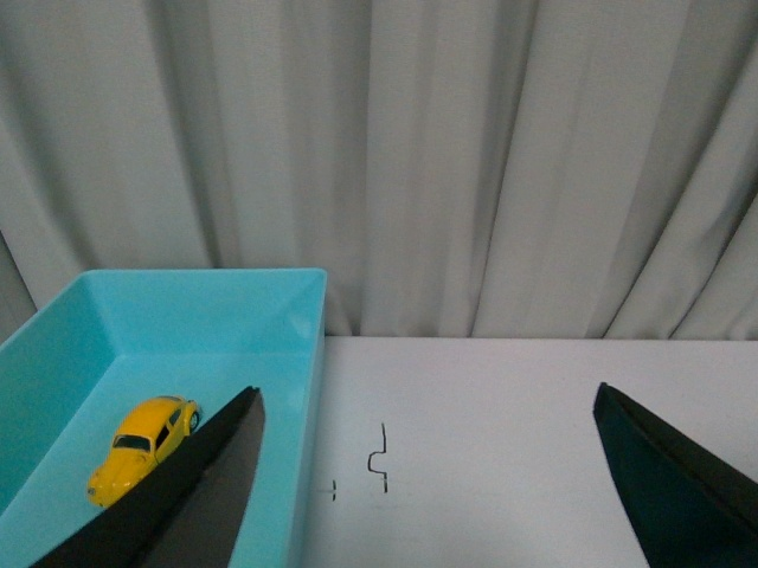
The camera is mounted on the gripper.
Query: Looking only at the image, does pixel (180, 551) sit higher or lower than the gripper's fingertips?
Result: lower
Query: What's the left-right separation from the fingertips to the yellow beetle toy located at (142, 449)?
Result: left 188 millimeters
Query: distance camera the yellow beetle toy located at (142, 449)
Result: ~357 millimeters
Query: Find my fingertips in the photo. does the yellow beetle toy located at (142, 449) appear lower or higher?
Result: lower
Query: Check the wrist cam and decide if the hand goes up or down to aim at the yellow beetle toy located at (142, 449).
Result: down
